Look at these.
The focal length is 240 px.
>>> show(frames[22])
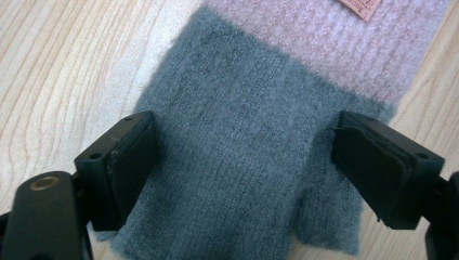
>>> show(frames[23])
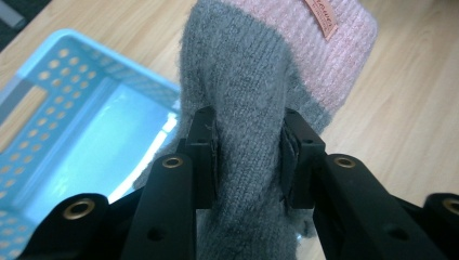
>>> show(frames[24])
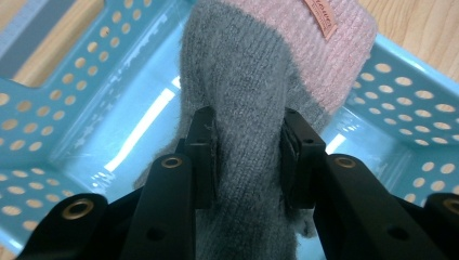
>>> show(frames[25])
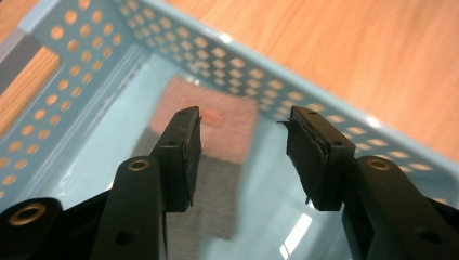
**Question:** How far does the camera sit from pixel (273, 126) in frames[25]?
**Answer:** 224 mm.

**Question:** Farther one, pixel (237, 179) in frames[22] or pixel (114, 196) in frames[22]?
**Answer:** Pixel (237, 179) in frames[22].

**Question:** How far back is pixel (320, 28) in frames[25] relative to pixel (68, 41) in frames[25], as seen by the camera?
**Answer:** 64 mm.

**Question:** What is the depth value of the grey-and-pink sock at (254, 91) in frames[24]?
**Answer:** 84 mm.

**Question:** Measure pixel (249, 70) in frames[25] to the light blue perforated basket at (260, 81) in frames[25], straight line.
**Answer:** 12 mm.

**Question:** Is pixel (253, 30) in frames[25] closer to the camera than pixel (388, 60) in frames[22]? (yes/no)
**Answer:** No.

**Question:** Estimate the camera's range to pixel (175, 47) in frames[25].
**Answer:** 198 mm.

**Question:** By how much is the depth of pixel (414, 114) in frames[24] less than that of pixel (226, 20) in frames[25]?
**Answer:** 84 mm.

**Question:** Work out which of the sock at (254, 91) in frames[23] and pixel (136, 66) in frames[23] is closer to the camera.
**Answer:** The sock at (254, 91) in frames[23].

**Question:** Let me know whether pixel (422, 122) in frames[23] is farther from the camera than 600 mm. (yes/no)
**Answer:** No.

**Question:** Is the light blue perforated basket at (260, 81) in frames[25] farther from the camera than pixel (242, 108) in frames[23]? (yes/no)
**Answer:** Yes.

